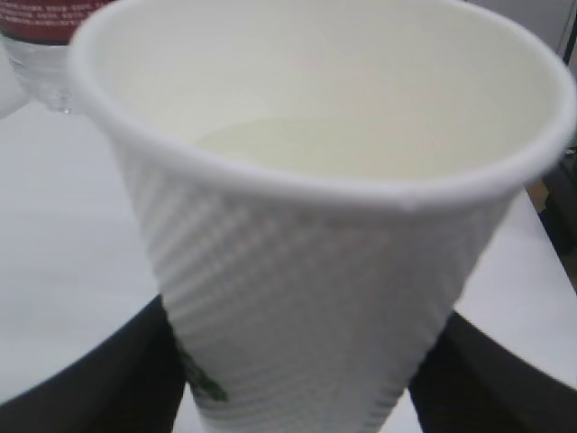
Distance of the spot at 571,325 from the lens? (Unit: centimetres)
28.5 centimetres
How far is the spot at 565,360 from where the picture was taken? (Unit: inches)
10.3 inches
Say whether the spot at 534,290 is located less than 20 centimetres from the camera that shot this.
no
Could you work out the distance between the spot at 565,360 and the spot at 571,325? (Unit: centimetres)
3.2 centimetres
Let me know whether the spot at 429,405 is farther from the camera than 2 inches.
yes
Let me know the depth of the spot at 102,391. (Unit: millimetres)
72 millimetres
